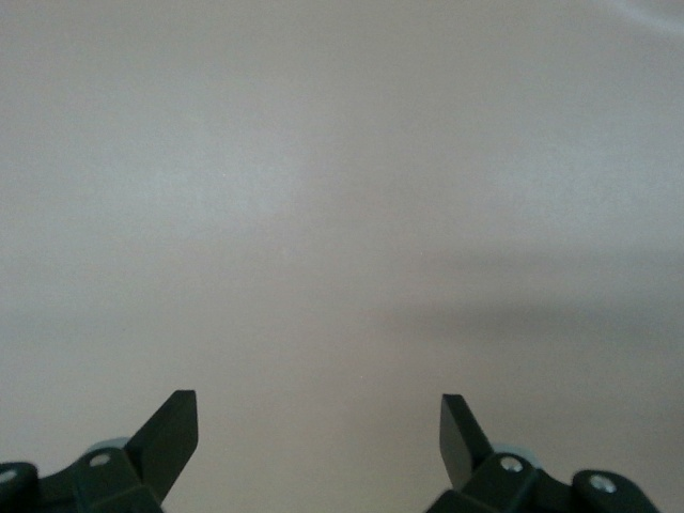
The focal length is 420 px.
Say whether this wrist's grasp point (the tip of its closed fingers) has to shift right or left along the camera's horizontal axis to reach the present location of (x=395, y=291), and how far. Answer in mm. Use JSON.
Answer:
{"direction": "right", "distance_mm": 82}

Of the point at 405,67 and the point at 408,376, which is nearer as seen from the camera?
the point at 405,67

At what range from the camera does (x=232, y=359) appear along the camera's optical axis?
605 millimetres

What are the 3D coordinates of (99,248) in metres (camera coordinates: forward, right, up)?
(0.595, -0.355, 0.018)

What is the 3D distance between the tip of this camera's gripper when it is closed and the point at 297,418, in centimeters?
48.1

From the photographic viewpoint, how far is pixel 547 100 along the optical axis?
563 millimetres

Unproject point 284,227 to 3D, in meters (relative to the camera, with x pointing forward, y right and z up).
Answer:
(0.587, -0.086, 0.048)

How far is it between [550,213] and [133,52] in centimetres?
62.3

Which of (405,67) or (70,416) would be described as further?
(70,416)

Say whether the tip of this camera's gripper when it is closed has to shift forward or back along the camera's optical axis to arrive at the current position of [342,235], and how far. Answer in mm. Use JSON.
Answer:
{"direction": "forward", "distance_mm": 422}

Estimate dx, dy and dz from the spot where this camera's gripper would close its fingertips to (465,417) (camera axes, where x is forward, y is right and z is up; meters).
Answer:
(-0.035, 0.048, 0.013)

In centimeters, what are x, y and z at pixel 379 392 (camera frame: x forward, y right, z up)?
(60.4, 5.1, -19.2)

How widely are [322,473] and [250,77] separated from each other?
0.583 metres

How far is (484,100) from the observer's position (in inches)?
22.25

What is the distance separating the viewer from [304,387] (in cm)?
60.6

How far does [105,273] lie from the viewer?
598 millimetres

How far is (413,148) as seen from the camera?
0.573 metres

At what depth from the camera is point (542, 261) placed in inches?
22.93

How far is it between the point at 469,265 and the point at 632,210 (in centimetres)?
23.8

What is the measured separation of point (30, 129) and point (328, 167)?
0.427 m

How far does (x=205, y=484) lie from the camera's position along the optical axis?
0.623 metres

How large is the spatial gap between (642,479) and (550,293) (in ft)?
1.024

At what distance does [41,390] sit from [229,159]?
44.8 cm

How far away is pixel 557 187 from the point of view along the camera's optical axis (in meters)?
0.573
